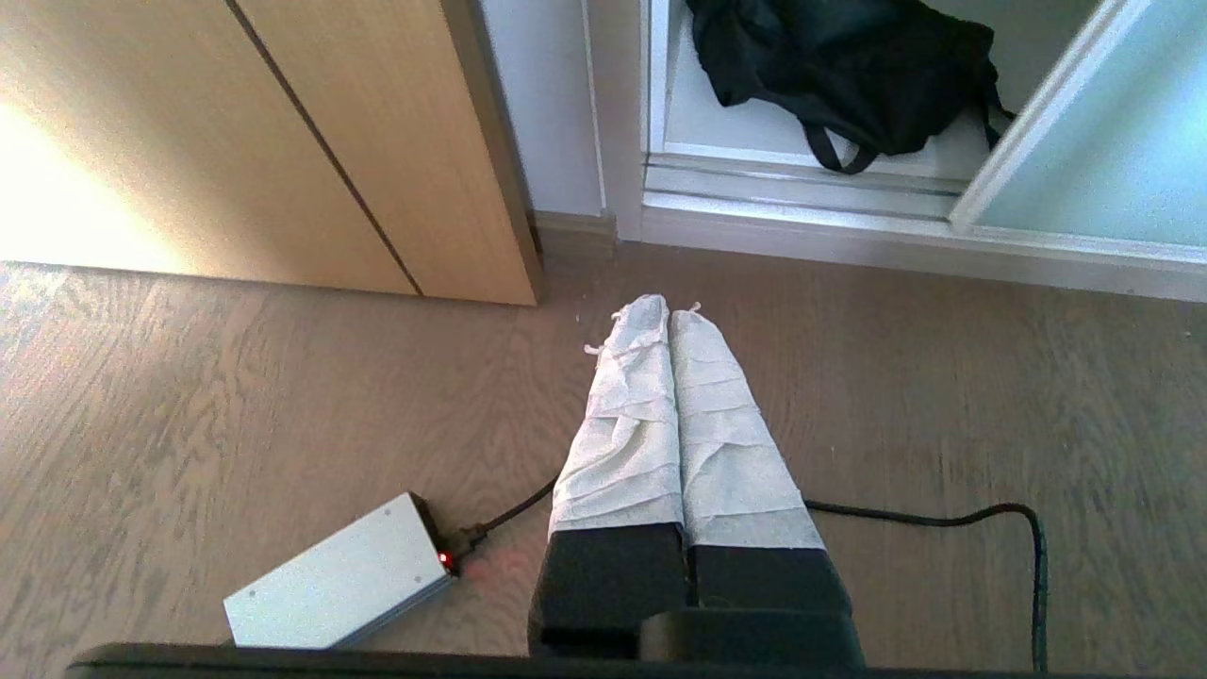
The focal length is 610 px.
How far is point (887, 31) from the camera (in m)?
0.776
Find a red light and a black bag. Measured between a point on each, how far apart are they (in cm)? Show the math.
Red light: pixel (444, 557), depth ~ 64.5 cm
Black bag: pixel (839, 66), depth ~ 77.7 cm
Gap across the image ~ 74.7 cm
Depth gap = 77.7 - 64.5 = 13.2 cm
Straight-line distance = sqrt(gap across the image**2 + depth gap**2) = sqrt(74.7**2 + 13.2**2) = 75.9 cm
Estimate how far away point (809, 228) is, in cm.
78.5
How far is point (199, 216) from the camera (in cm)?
69.4
